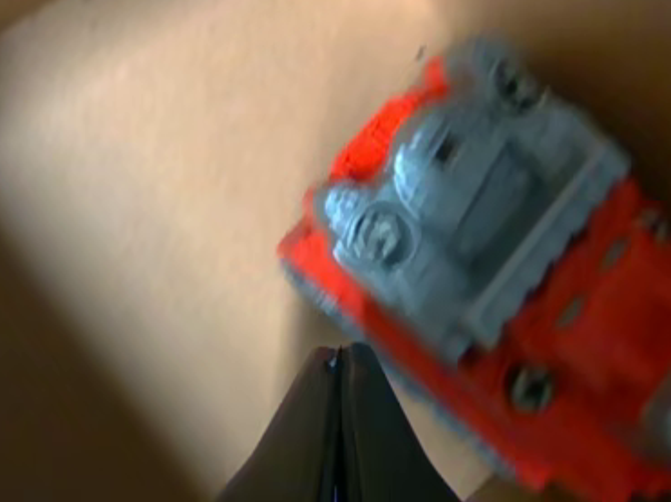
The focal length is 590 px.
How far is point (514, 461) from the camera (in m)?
0.121
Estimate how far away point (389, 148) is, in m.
0.111
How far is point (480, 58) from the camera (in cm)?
11.2
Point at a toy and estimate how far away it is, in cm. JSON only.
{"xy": [480, 248], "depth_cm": 10.8}
